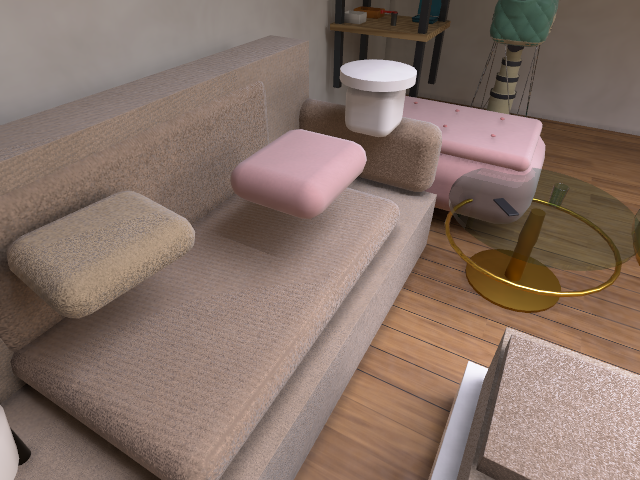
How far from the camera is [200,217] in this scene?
1620 millimetres

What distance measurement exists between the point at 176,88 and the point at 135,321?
77.4cm

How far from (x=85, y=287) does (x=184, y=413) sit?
373 mm

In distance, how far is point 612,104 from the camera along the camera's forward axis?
11.144ft

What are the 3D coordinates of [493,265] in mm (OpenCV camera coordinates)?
(874, 128, 2080)

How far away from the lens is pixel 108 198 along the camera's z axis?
45.19 inches

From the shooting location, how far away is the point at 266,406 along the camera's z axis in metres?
1.071

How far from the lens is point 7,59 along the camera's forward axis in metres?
1.308

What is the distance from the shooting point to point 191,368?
3.560 ft

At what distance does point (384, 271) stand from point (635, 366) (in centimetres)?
107.7

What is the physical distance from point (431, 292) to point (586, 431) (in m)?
1.095

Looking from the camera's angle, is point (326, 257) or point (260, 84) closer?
point (326, 257)

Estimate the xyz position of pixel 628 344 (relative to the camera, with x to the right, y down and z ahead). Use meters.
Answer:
(1.292, 0.438, 1.729)

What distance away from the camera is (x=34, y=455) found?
1.042 m

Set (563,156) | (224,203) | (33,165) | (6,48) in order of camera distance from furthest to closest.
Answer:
(563,156)
(224,203)
(6,48)
(33,165)

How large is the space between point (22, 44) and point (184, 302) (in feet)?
3.241

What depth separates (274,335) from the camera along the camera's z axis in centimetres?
117.3

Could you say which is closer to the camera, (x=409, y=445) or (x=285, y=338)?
(x=285, y=338)

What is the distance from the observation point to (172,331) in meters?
1.181

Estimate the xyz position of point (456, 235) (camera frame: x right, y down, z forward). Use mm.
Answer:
(766, -25, 2317)

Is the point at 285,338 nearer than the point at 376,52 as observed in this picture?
Yes

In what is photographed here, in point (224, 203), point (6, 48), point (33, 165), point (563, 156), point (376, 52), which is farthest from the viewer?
point (376, 52)

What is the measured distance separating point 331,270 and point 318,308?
0.165 meters
